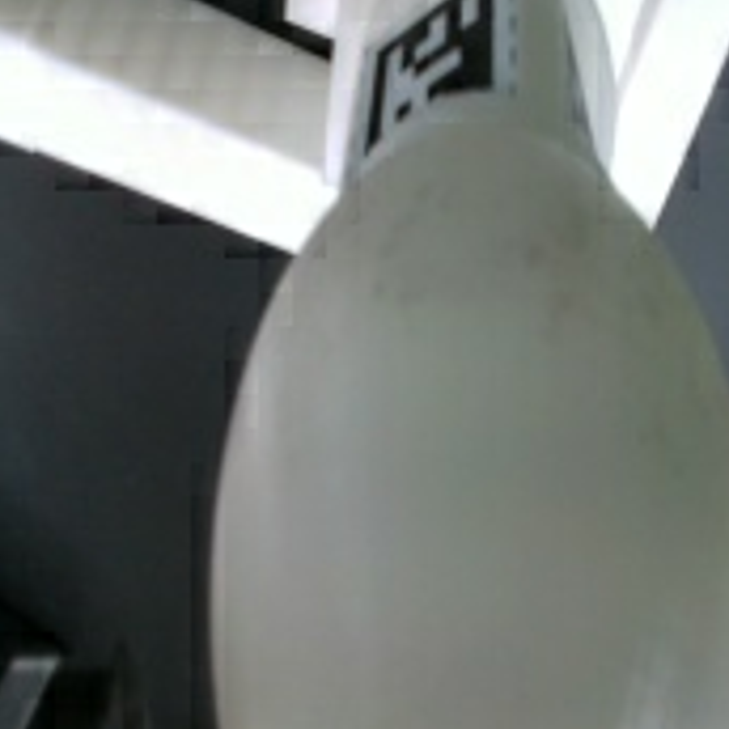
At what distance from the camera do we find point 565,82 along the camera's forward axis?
8.9cm

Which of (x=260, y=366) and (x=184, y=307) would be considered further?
(x=184, y=307)

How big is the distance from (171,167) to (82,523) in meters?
0.173

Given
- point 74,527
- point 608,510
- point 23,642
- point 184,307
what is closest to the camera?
point 608,510

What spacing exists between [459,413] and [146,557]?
0.309 metres

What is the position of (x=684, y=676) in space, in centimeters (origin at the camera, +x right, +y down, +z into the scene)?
(2.5, 1.4, 5.1)

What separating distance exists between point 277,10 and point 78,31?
0.054 meters

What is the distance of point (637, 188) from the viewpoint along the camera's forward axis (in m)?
0.181

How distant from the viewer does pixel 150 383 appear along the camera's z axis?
28.1 cm

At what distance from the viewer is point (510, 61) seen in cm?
8.9

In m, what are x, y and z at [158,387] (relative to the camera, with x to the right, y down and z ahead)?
(-0.084, 0.005, 0.281)

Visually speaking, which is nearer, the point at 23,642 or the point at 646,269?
the point at 646,269

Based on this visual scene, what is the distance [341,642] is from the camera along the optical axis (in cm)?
5.5

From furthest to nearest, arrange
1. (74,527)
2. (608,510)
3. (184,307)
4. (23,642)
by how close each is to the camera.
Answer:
(23,642)
(74,527)
(184,307)
(608,510)

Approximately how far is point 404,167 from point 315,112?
0.134 meters

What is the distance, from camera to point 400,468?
0.055 meters

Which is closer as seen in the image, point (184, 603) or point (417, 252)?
point (417, 252)

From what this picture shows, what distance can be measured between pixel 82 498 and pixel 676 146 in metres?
0.266

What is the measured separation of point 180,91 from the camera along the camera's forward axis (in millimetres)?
187

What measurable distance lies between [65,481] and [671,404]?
30.6cm

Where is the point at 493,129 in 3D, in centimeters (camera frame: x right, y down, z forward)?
(1.3, -1.4, 6.8)

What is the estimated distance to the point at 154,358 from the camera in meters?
0.273

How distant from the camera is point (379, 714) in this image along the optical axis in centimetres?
5.3
